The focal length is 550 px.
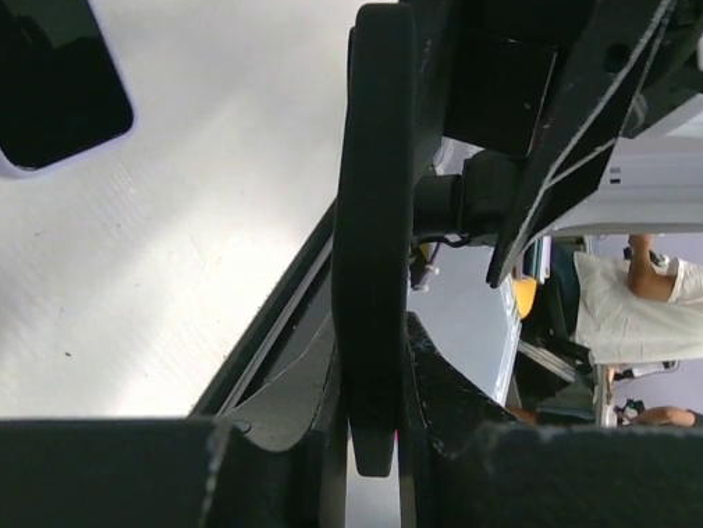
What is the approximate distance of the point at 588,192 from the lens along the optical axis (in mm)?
218

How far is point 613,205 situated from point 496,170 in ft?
0.350

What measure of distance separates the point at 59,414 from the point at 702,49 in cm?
38.7

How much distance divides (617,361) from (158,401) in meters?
2.239

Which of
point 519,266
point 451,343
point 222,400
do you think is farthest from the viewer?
point 519,266

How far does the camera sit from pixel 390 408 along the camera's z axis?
106mm

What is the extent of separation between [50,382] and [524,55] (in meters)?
0.246

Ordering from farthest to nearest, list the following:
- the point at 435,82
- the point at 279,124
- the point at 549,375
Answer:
the point at 549,375, the point at 279,124, the point at 435,82

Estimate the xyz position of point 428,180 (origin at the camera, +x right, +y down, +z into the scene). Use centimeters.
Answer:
(7.8, -8.4, 54.8)

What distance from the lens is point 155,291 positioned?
0.304 meters

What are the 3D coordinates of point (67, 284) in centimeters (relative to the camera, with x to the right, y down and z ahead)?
(-13.1, 1.0, 25.8)

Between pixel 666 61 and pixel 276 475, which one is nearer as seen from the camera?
pixel 276 475

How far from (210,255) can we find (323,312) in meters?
0.133

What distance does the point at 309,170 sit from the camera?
0.437m

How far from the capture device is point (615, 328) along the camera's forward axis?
2.097m

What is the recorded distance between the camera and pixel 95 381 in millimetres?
271

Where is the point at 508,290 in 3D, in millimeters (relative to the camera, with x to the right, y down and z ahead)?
(300, 50, 1026)

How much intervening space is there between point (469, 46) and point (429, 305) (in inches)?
18.48

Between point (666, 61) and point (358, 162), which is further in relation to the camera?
point (666, 61)

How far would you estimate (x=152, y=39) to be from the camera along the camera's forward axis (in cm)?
30.1

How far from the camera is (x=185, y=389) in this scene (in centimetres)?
32.2

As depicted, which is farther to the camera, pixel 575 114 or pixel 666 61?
pixel 666 61

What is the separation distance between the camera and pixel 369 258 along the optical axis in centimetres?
8.5
